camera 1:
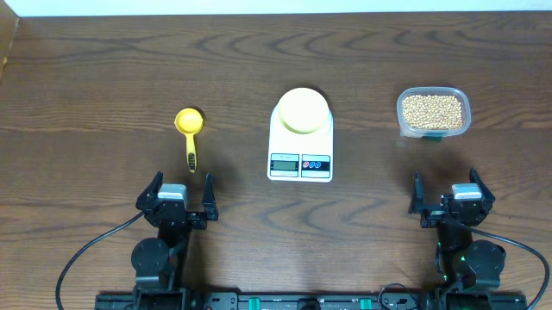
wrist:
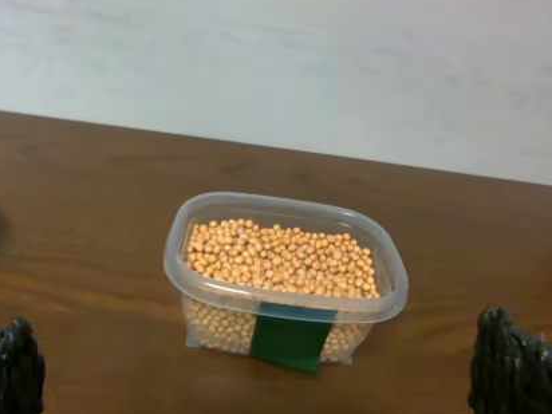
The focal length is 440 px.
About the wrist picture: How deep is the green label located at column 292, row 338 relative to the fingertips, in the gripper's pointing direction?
0.146 metres
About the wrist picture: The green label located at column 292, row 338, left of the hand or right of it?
right
